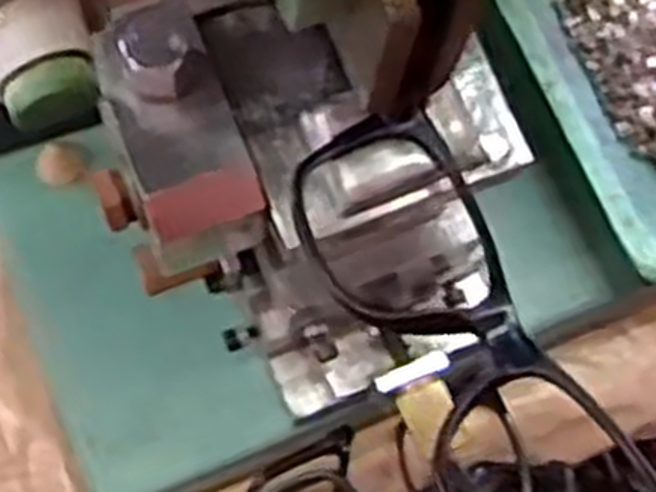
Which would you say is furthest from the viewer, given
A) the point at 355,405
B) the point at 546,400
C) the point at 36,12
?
the point at 546,400

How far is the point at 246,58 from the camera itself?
0.328m

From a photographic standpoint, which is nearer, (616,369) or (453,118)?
(453,118)

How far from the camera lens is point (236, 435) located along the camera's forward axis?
0.427 meters

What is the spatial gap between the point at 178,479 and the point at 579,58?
218mm

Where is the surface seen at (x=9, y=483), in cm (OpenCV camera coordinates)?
(-12.3, 9.2, 45.5)

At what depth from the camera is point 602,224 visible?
44.7cm

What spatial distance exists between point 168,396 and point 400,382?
85 millimetres

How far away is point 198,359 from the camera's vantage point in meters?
0.429

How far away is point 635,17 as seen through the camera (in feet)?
1.512

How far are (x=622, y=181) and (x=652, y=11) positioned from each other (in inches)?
2.74

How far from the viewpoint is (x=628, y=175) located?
44.7cm

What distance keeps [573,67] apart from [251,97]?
17.5cm

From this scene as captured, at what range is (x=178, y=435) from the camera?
1.405 ft

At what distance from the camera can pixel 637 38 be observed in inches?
18.07

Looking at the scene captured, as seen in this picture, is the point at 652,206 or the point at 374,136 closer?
the point at 374,136

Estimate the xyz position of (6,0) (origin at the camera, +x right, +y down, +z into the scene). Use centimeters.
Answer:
(-6.3, -4.8, 23.2)

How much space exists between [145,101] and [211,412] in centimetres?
15.0

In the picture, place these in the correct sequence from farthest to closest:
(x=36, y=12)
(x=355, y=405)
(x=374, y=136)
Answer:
(x=355, y=405) → (x=374, y=136) → (x=36, y=12)

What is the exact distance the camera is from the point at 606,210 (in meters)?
0.441

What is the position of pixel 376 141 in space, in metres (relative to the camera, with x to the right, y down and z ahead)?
(0.013, -0.028, 0.317)

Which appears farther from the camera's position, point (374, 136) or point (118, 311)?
point (118, 311)

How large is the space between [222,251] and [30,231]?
91 millimetres
